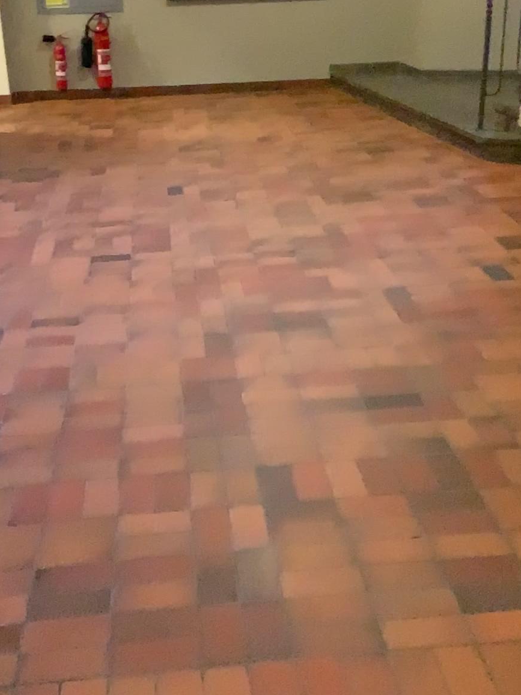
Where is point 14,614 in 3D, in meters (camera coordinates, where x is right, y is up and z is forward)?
(-0.58, -0.63, 2.28)

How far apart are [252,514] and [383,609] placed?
516mm

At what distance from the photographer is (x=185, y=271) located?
4477 millimetres

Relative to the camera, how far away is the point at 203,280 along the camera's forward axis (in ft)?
14.3

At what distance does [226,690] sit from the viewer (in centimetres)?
204

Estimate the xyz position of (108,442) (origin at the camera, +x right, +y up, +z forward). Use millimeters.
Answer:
(-480, -301, 3027)

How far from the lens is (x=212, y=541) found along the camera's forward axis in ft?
8.32

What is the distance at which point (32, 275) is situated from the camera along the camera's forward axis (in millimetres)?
4452

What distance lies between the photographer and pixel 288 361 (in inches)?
139

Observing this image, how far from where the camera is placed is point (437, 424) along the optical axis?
3.08 m

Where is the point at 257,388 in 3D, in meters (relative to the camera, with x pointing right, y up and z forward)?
(-0.01, -0.14, 3.35)

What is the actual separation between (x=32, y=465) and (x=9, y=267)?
1.90 meters

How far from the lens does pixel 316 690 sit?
203 cm

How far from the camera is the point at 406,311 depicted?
13.0ft
